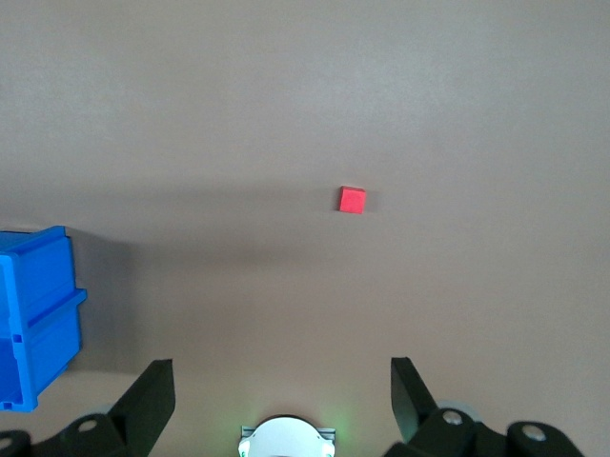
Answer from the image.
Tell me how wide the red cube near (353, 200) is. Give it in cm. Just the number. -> 3.7
